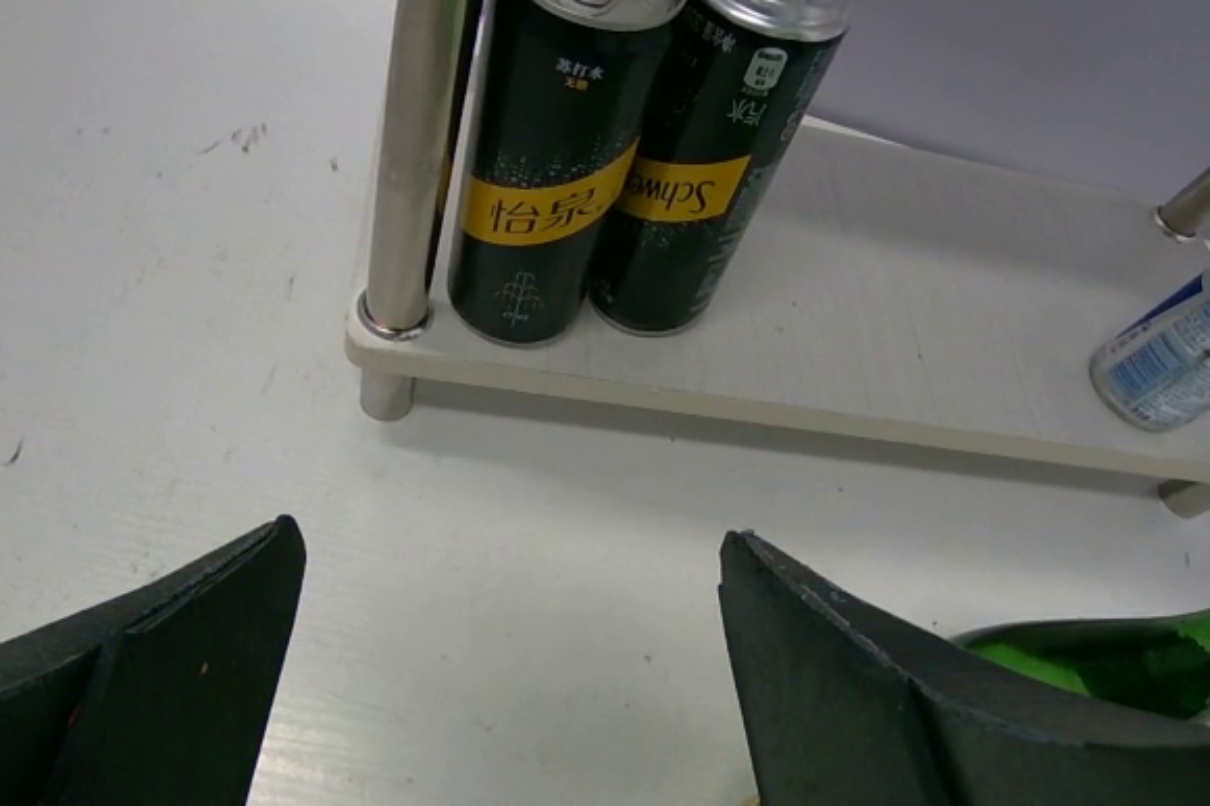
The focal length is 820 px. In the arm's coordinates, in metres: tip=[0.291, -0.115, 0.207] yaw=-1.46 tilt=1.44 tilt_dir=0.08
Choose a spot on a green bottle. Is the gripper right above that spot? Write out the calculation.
Green bottle: pixel (1133, 663)
Going straight down, the gripper lands at: (392, 756)
Gap right in the image ≈ 0.197 m
Gap up in the image ≈ 0.010 m
Image right, in the arm's axes = (cos(yaw), sin(yaw)) = (cos(-1.46), sin(-1.46)) = (0.111, -0.994)
Image up, in the arm's axes = (-sin(yaw), cos(yaw)) = (0.994, 0.111)
Move = gap right · image right + gap up · image up = 0.197 · (0.111, -0.994) + 0.010 · (0.994, 0.111) = (0.032, -0.195) m
Goal = tip + move = (0.291, -0.115) + (0.032, -0.195) = (0.323, -0.310) m
Length of the move = √(0.032² + (-0.195)²) = 0.198 m
Lined up (within 0.02 m)? 0.198 ≥ 0.02, so no
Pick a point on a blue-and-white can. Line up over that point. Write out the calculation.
Blue-and-white can: pixel (1152, 371)
Going straight down, the gripper lands at: (392, 756)
Gap right in the image ≈ 0.321 m
Gap up in the image ≈ 0.171 m
Image right, in the arm's axes = (cos(yaw), sin(yaw)) = (cos(-1.46), sin(-1.46)) = (0.111, -0.994)
Image up, in the arm's axes = (-sin(yaw), cos(yaw)) = (0.994, 0.111)
Move = gap right · image right + gap up · image up = 0.321 · (0.111, -0.994) + 0.171 · (0.994, 0.111) = (0.206, -0.300) m
Goal = tip + move = (0.291, -0.115) + (0.206, -0.300) = (0.497, -0.415) m
Length of the move = √(0.206² + (-0.300)²) = 0.364 m
Lined up to begin with (within 0.02 m)? 0.364 ≥ 0.02, so no
